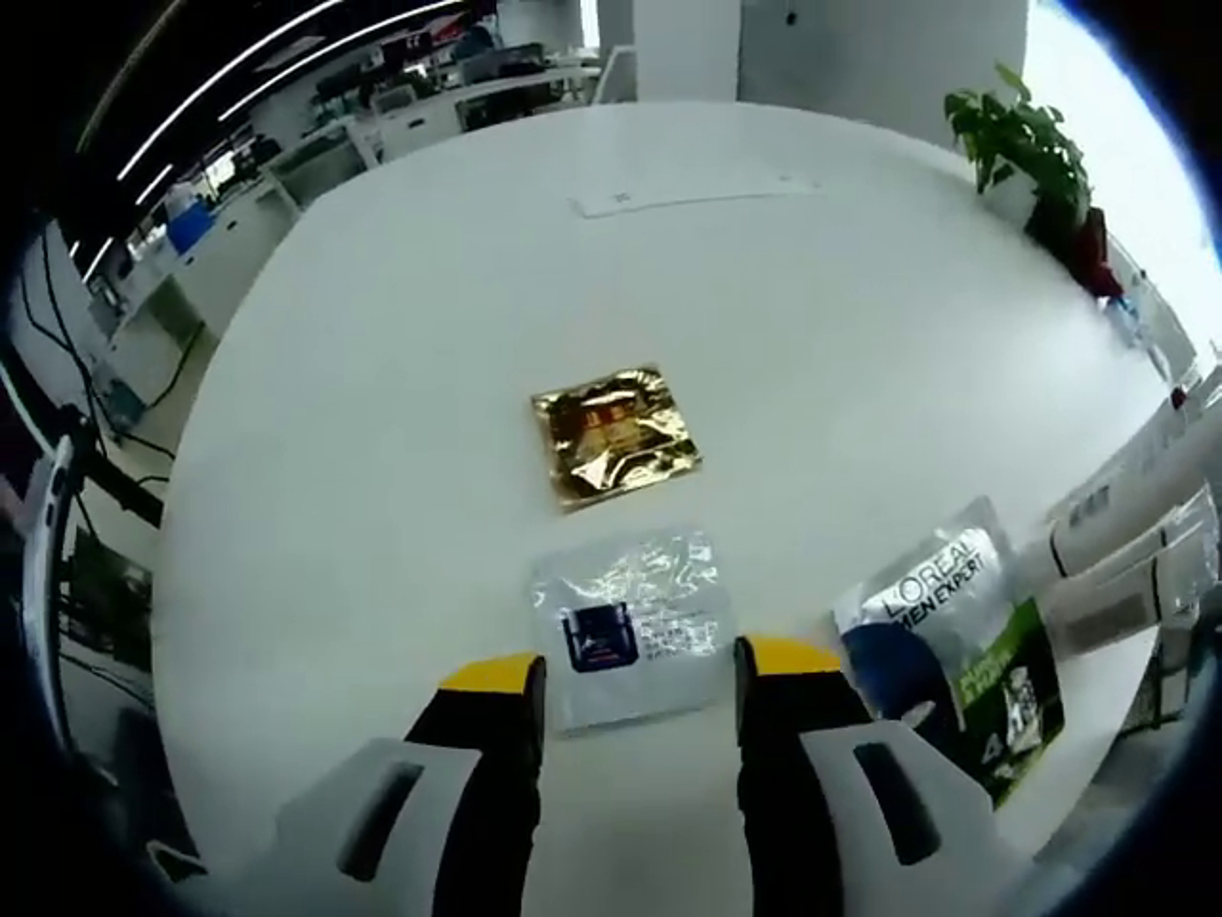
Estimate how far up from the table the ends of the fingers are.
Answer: 18 millimeters
